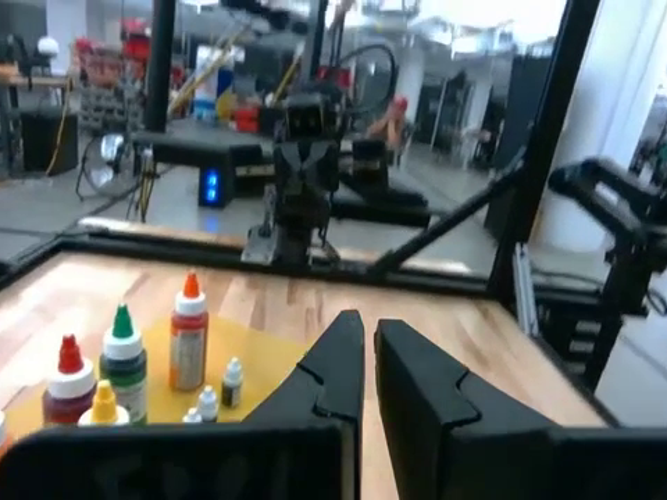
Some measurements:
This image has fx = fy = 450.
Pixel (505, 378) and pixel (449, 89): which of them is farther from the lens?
Pixel (449, 89).
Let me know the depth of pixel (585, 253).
Approx. 402.9 cm.
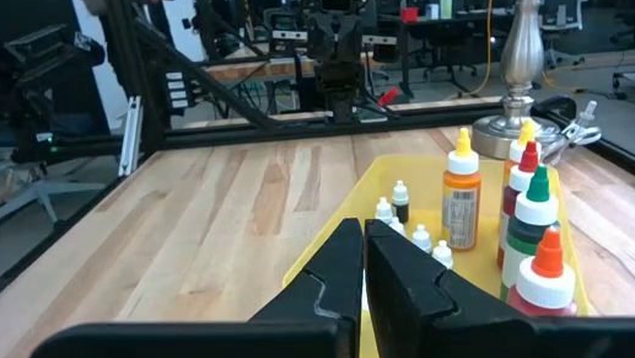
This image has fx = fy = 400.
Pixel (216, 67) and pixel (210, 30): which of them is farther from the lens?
Pixel (210, 30).
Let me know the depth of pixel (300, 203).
Approx. 52.0 cm.
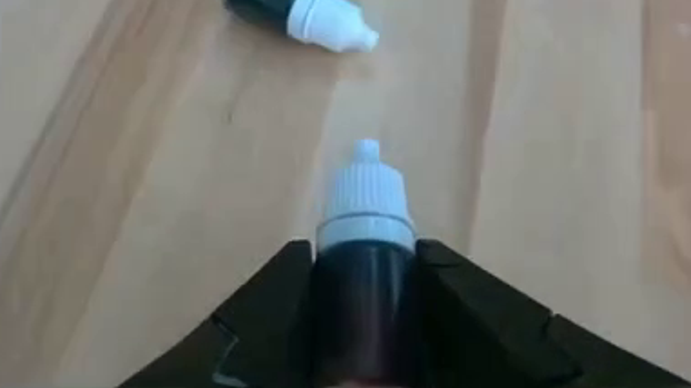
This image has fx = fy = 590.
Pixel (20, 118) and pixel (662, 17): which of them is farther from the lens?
Pixel (662, 17).
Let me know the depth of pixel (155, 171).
Approx. 16.1 cm.
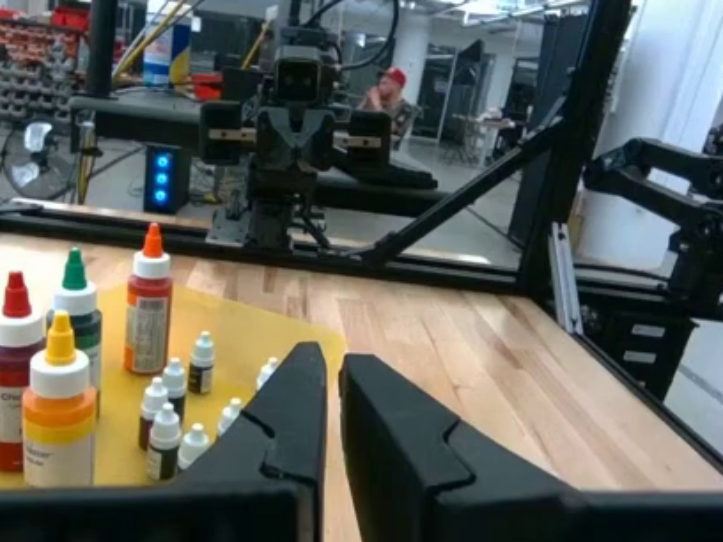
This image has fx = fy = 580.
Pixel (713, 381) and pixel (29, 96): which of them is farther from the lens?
Pixel (29, 96).
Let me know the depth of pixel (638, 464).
Approx. 46.5 cm.
